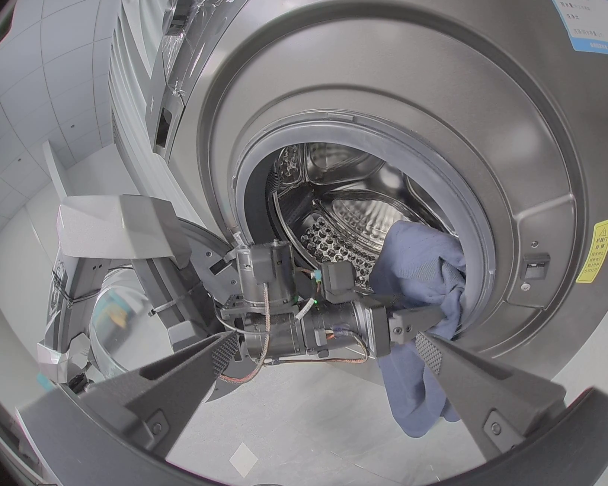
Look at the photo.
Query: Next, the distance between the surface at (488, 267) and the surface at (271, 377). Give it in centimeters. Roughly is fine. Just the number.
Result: 78
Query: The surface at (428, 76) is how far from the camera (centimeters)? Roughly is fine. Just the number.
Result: 7
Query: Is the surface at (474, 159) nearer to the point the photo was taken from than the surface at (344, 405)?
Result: yes
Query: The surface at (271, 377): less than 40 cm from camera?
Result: no
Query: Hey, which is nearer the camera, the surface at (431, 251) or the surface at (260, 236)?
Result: surface at (431, 251)
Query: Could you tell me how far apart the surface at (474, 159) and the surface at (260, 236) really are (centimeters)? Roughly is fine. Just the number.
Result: 29
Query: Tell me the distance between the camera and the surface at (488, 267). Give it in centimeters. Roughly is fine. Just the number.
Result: 11
